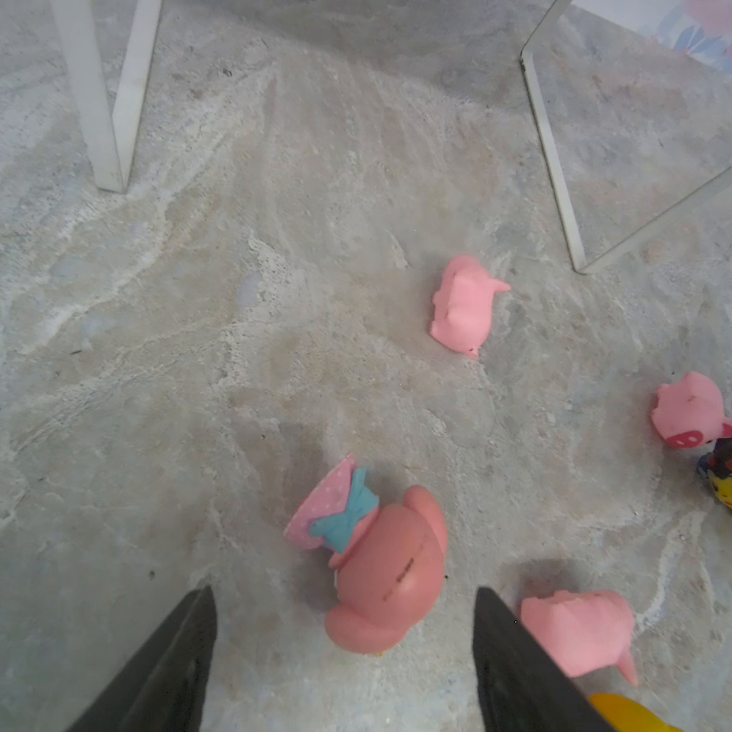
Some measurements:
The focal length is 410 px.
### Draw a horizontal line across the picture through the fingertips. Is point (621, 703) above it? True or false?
False

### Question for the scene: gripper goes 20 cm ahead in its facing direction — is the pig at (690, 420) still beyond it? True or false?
False

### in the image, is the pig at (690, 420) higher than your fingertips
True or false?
True

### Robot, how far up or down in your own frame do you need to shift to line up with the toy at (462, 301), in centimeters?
Up 2.7 cm

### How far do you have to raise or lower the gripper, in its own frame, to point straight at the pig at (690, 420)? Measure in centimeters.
Down 3.6 cm

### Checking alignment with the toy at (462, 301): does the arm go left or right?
Right

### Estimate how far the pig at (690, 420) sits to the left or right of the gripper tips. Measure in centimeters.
Right 19.3 cm

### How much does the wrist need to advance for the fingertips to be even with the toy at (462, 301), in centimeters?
13.1 cm

